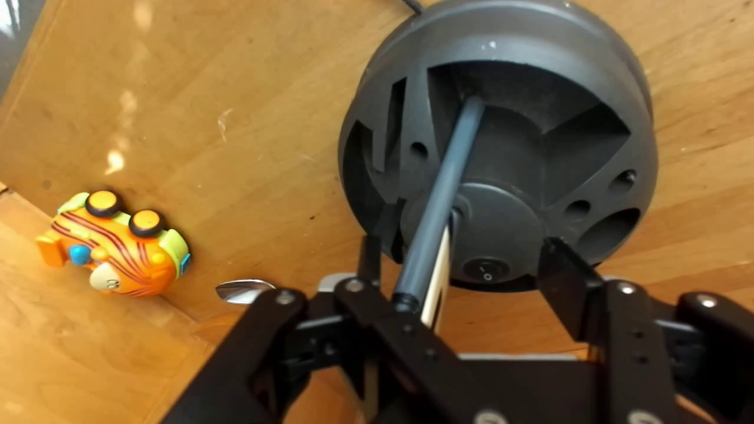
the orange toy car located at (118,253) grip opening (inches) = 3
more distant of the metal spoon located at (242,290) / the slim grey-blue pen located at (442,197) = metal spoon
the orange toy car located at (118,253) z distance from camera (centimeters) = 39
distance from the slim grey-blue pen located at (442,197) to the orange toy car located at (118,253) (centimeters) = 35
